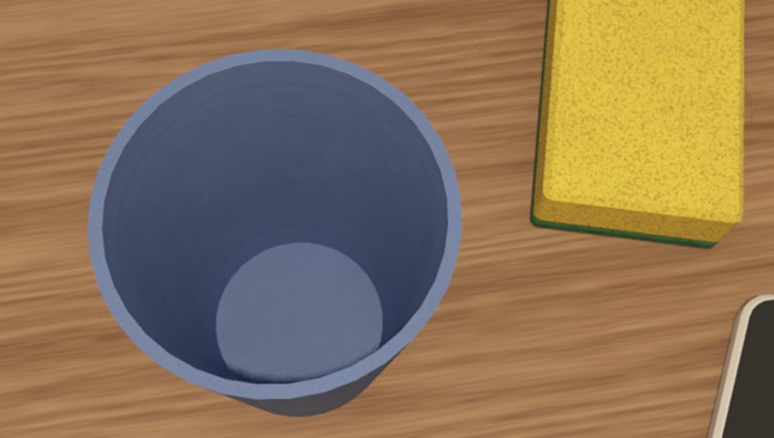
The depth of the cup at (276, 228) is 0.30m.
The depth of point (94, 252) is 0.22m.
The depth of point (315, 24) is 0.35m.
The depth of point (177, 169) is 0.25m.
The depth of point (410, 31) is 0.35m.
The depth of point (184, 286) is 0.28m.
Measured from the camera, point (316, 260) is 0.31m away.
